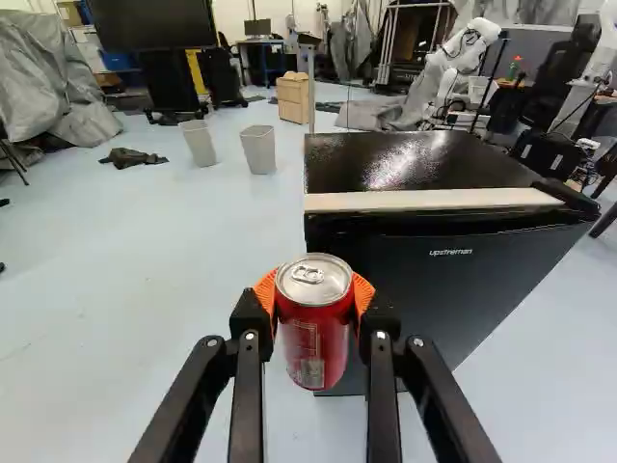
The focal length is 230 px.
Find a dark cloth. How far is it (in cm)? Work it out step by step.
Pixel: (133, 157)
Edge pixels: (103, 158), (166, 158)
Span in pixels = 166 - 103 = 63 px
Actual span ~ 72.1 cm
Distance from the camera = focal length * actual span / span in pixels = 230 * 72.1 / 63 = 263.2 cm
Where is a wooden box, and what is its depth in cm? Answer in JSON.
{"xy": [293, 98], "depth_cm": 332.6}
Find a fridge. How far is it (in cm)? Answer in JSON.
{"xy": [464, 279], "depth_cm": 43.2}
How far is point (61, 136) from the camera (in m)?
2.723
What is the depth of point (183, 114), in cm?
370.0
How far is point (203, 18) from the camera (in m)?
2.700
